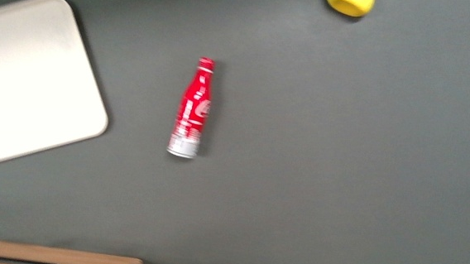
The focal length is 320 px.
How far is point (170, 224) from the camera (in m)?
0.67
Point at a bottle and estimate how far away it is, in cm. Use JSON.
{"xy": [194, 108], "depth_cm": 58.7}
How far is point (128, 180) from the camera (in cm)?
65.3
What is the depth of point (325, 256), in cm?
68.4
